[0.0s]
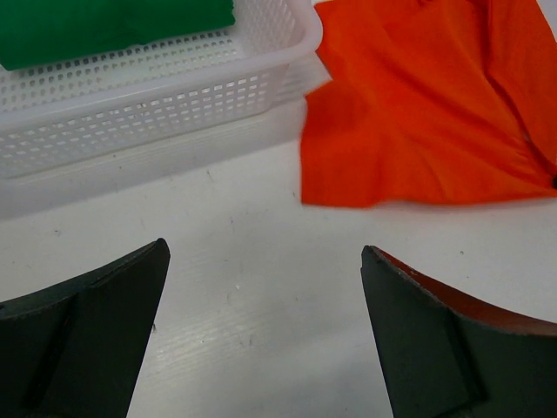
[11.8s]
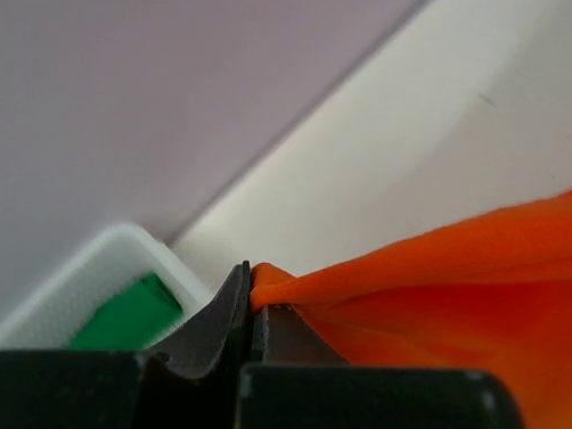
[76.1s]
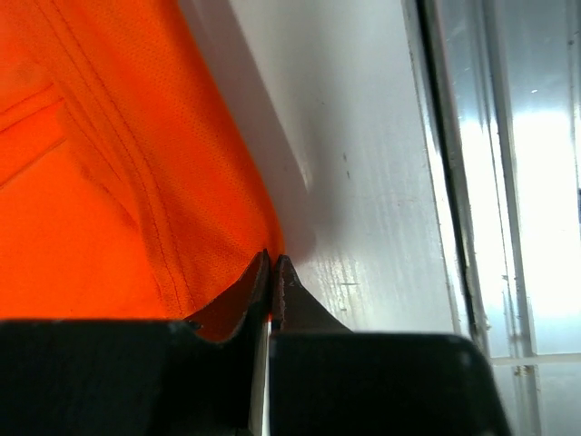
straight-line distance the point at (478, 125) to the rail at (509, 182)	3 cm
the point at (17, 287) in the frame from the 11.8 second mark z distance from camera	45 cm
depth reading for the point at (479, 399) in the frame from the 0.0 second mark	7 cm
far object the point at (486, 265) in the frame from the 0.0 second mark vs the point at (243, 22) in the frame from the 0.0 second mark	the point at (243, 22) in the frame from the 0.0 second mark
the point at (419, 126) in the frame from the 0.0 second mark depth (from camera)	35 cm
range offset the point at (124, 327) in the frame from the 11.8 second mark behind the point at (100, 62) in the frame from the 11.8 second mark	14 cm
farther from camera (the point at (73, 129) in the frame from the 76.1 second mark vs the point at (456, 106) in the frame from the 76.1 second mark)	the point at (73, 129) in the frame from the 76.1 second mark
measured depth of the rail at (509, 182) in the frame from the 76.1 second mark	14 cm
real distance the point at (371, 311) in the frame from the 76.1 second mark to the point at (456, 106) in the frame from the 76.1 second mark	10 cm
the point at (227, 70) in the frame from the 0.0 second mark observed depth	25 cm
